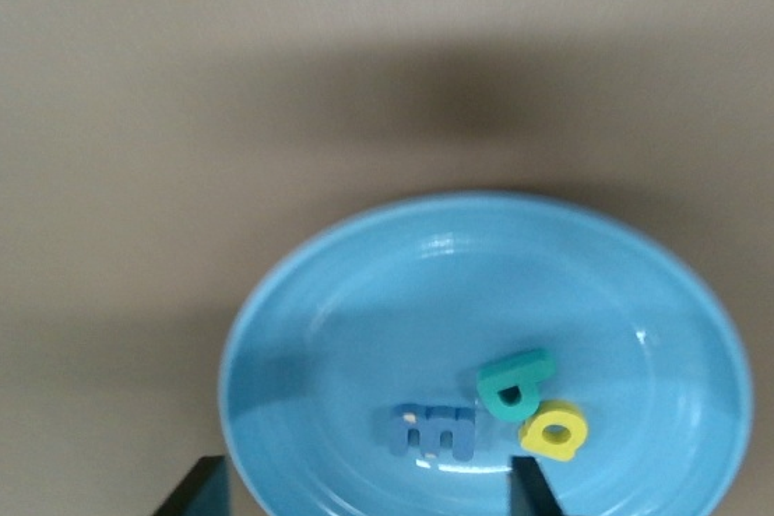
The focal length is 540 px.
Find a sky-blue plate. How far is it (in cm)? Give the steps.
Position in the image: (372, 291)
Edge pixels: (229, 452), (737, 333)
Size in pixels = √((737 - 229)² + (452 - 333)²) = 522 px
Physical size ≈ 19.3 cm
Distance = focal length · physical size / size in pixels = 540 · 19.3 / 522 = 20.0 cm
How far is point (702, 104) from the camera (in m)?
0.175
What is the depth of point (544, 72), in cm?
17.5
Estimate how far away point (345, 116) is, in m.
0.186
